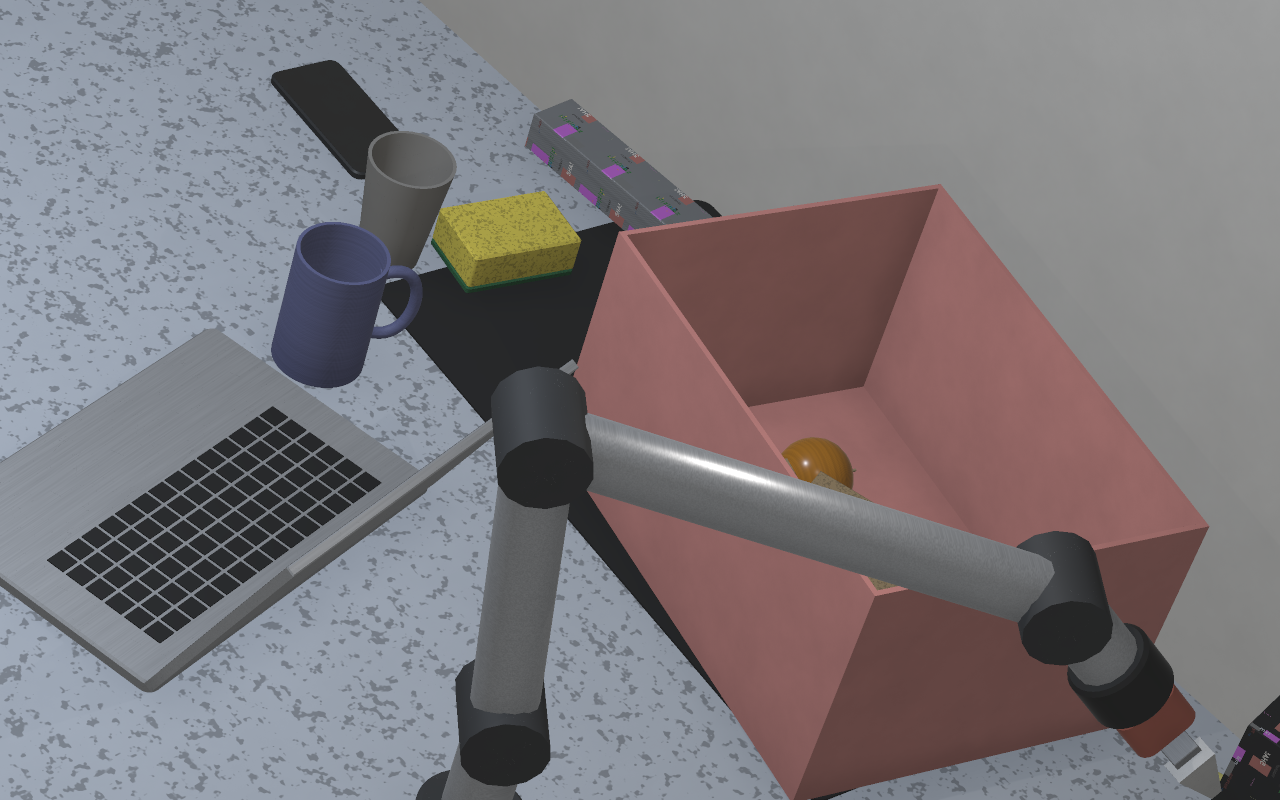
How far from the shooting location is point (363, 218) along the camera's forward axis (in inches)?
128.81

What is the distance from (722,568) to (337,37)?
76.6 cm

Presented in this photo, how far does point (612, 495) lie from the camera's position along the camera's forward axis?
8.527 feet

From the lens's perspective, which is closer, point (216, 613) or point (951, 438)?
point (216, 613)

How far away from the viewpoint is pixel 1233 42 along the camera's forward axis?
3369 mm

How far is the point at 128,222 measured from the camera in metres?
3.259

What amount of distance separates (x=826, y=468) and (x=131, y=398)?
1.795ft

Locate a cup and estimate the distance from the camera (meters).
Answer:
(405, 191), 3.222 meters

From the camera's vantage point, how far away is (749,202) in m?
3.879

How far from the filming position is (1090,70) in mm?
3498

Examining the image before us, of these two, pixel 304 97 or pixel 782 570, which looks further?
pixel 304 97

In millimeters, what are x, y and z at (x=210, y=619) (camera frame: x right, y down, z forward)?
(-316, 161, 2929)

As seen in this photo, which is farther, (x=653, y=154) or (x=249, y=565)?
(x=653, y=154)

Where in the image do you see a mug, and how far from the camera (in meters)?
(336, 304), 3.109 meters

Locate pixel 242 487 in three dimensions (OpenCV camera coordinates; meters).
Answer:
(-0.304, 0.067, 3.040)

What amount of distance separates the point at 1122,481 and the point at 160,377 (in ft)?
2.463

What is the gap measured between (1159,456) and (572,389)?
1123mm

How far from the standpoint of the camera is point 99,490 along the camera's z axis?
118.16 inches

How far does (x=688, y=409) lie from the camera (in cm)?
299.4
